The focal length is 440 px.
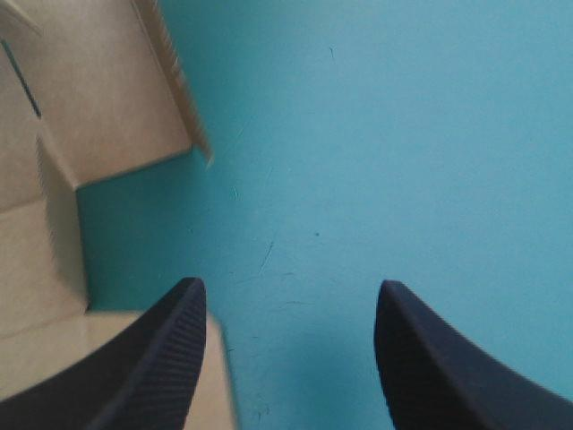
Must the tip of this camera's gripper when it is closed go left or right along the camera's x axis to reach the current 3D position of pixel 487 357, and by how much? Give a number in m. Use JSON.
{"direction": "right", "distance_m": 0.036}

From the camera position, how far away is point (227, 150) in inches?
14.64

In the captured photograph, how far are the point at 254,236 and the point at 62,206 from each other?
0.154 m

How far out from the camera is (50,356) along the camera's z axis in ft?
1.064

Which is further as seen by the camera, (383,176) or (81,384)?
(383,176)

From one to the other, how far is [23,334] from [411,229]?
0.982 feet

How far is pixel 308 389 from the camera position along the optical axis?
309 mm

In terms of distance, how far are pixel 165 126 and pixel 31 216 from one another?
0.415ft

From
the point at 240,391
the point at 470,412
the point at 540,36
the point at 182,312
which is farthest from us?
the point at 540,36

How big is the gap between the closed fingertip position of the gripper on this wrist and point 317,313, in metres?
0.207

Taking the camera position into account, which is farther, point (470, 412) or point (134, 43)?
point (134, 43)

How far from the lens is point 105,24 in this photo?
41.0cm

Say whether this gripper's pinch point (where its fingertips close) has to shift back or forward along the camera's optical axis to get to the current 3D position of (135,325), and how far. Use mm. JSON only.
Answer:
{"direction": "back", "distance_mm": 30}

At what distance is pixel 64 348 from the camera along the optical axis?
32.6cm

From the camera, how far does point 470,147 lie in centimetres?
36.0

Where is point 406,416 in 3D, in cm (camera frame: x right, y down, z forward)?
(2.6, 4.8, 9.6)

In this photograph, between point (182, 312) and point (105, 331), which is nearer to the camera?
point (182, 312)

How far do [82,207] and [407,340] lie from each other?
0.329 meters

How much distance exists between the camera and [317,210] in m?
0.350

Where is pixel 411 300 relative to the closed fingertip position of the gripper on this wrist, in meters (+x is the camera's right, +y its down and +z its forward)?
(0.029, -0.007, -0.017)

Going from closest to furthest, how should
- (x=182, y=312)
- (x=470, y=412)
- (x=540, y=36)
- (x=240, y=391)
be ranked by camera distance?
1. (x=470, y=412)
2. (x=182, y=312)
3. (x=240, y=391)
4. (x=540, y=36)

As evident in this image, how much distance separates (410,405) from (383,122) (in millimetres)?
302

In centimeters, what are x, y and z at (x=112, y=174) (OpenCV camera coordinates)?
(-14.3, -1.6, 36.7)

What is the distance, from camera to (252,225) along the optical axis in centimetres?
34.8

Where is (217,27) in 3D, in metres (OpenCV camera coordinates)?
(-0.064, -0.156, 0.415)

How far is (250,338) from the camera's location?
12.66 inches

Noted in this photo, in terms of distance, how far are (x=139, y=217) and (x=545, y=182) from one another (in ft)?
1.055
